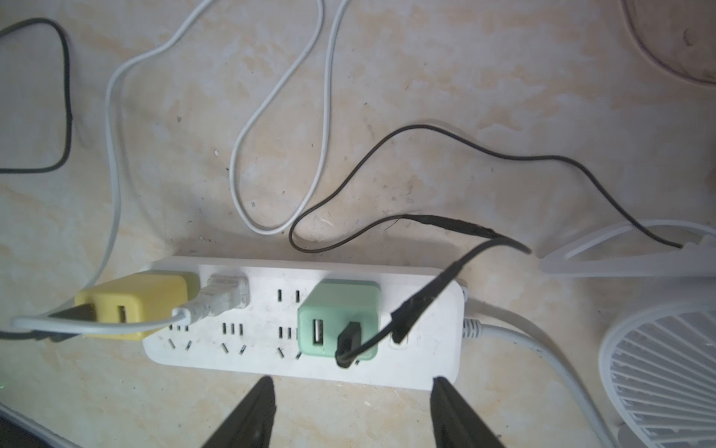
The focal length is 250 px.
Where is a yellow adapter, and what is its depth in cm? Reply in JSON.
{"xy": [140, 297], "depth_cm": 13.4}
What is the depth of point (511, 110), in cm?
16.1
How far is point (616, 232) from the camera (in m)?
0.162
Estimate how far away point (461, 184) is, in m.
0.171
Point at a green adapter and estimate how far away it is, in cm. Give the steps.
Position in the image: (341, 302)
Endpoints: (297, 316), (378, 320)
Size in pixels = √((378 − 297)² + (320 − 316)²) = 81 px
Real size ≈ 3.9 cm
Depth = focal length × real size / size in pixels = 250 × 3.9 / 81 = 12.0 cm
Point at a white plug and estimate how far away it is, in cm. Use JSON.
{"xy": [222, 296], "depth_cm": 15.5}
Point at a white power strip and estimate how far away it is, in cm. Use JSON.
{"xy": [244, 339], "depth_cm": 17.5}
